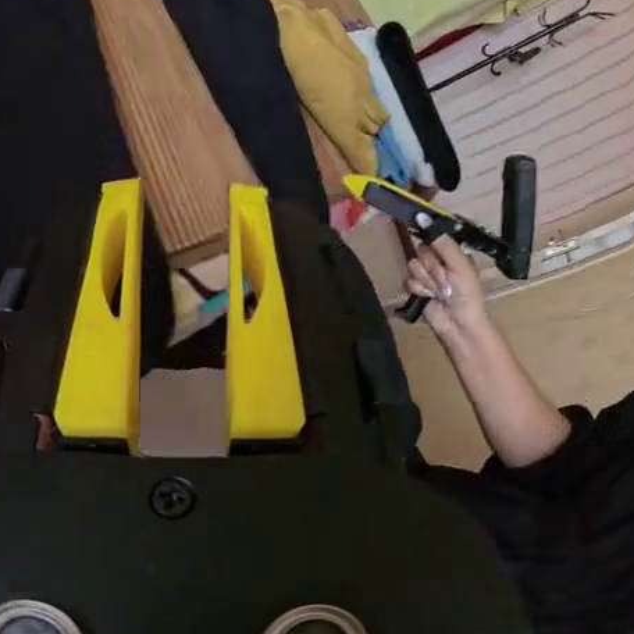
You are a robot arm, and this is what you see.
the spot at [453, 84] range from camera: 2.180 m
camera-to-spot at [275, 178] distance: 0.397 m
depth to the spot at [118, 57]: 0.242 m
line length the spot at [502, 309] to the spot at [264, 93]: 1.668 m
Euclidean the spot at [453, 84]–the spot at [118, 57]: 2.513 m
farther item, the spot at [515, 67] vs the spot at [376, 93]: The spot at [515, 67]
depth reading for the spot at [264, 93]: 0.397 m
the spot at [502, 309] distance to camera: 1.779 m
